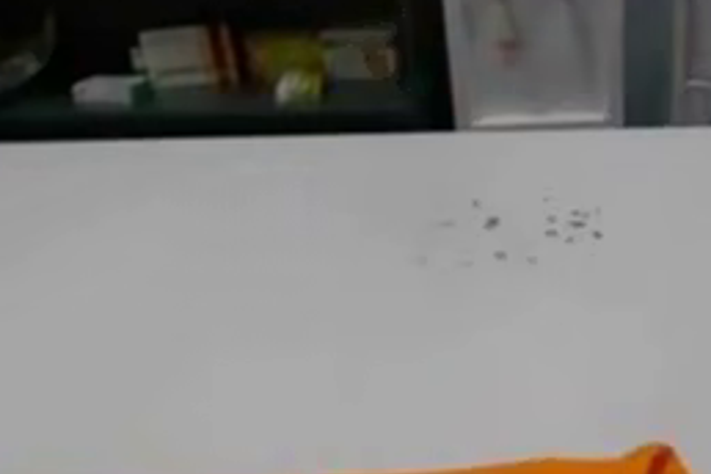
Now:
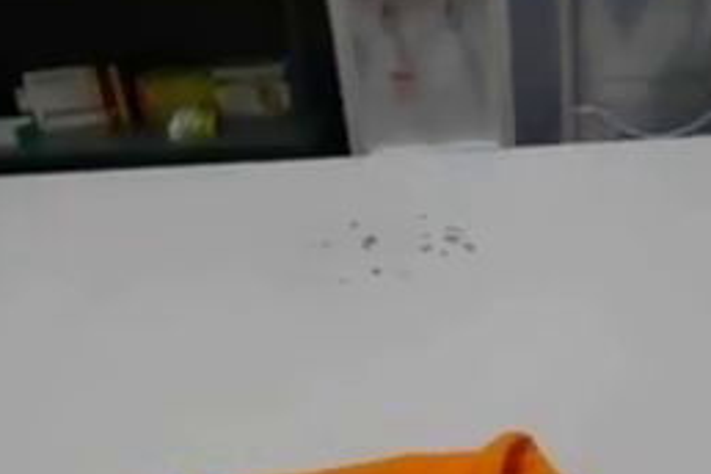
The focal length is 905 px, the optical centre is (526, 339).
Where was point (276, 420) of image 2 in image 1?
[402, 410]
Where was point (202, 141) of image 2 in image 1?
[308, 105]
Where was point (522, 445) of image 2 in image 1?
[664, 456]
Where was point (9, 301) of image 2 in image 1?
[135, 270]
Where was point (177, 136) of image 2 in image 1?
[284, 98]
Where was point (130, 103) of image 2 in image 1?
[239, 63]
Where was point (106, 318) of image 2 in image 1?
[229, 292]
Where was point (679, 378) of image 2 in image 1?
out of view
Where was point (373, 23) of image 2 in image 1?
out of view
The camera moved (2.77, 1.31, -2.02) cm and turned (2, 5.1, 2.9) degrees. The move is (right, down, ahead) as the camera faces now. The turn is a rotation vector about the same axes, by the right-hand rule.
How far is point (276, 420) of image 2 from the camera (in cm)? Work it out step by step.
In image 1: (402, 410)
Lens distortion: small
Corrected for the turn = (402, 410) rotated by (-2, -5.1, -2.9) degrees = (323, 452)
Parallax in x = 323 - 276 = 47 px
Pixels from centre = 323 - 526 = -203 px
Depth = (focal length * move right - pixels from centre * move ahead) / parallax = (905 * 2.77 - (-203) * (-2.02)) / 47 = (2506.85 - 410.06) / 47 = 2096.79 / 47 = 44.6 cm
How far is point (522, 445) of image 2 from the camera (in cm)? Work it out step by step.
In image 1: (664, 456)
Lens distortion: small
Corrected for the turn = (664, 456) rotated by (-2, -5.1, -2.9) degrees = (589, 482)
Parallax in x = 589 - 522 = 67 px
Pixels from centre = 589 - 526 = 63 px
Depth = (focal length * move right - pixels from centre * move ahead) / parallax = (905 * 2.77 - 63 * (-2.02)) / 67 = (2506.85 - (-127.26)) / 67 = 2634.11 / 67 = 39.3 cm
